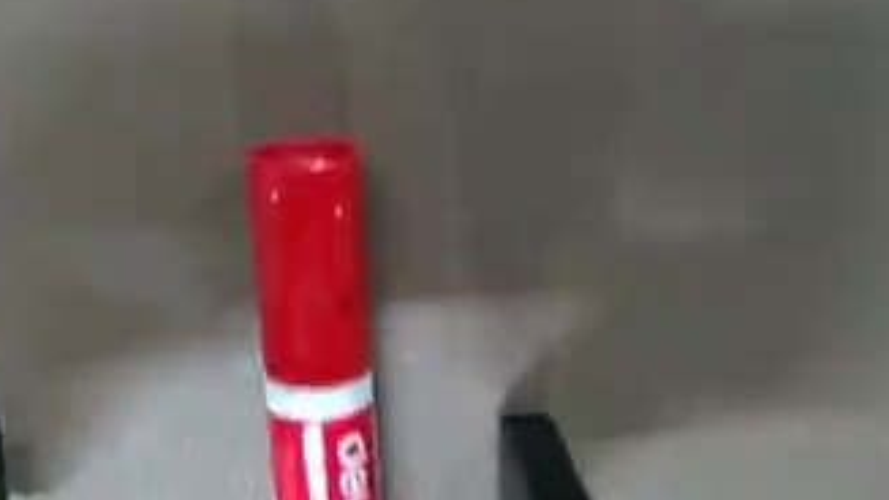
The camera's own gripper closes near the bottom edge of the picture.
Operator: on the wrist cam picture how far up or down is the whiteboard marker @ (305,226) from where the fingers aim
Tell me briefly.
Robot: Approximately 4.3 cm up.
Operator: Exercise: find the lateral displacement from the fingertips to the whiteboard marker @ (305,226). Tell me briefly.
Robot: 0.8 cm right, roughly.
